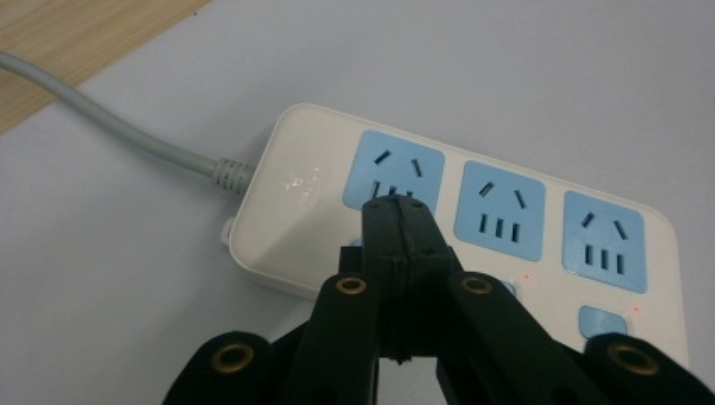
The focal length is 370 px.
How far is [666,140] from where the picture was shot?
0.666ft

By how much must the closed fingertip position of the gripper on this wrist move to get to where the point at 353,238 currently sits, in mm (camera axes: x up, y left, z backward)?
(-5, 11, -14)

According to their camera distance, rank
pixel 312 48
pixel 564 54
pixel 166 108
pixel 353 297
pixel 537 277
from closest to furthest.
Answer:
pixel 353 297 → pixel 537 277 → pixel 166 108 → pixel 312 48 → pixel 564 54

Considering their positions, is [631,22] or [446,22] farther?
[631,22]

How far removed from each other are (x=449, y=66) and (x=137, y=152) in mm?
162

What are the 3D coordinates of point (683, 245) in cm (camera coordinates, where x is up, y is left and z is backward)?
(-2.1, -16.1, -17.9)

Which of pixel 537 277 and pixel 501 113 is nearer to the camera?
pixel 537 277

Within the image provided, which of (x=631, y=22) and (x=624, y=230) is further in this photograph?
(x=631, y=22)

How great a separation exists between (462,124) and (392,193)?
0.077 meters

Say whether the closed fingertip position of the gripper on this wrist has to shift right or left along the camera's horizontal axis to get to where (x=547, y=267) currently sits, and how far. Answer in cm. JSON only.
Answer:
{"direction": "right", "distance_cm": 5.9}

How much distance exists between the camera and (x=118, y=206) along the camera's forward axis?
0.492 feet

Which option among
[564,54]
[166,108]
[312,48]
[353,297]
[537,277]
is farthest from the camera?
[564,54]

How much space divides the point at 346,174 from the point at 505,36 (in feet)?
0.494

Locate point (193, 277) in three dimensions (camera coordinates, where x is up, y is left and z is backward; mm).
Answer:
(-29, 65, -144)

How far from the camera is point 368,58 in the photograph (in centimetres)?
19.6

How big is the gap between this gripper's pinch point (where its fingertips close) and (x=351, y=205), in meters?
0.023

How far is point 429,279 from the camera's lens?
0.255 ft

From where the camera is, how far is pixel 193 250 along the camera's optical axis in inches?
5.80

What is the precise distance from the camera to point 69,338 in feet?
0.429

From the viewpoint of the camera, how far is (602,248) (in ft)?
0.455

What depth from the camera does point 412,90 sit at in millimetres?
192

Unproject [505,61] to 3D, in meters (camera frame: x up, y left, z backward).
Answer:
(0.081, -0.084, -0.209)

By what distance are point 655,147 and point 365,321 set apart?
21.9 cm

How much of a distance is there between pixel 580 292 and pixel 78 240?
0.192m

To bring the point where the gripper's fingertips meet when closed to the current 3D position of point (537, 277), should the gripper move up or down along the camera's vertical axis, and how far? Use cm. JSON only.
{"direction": "down", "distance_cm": 1.9}

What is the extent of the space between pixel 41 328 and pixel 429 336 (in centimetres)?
14.0

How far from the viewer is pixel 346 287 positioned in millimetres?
73
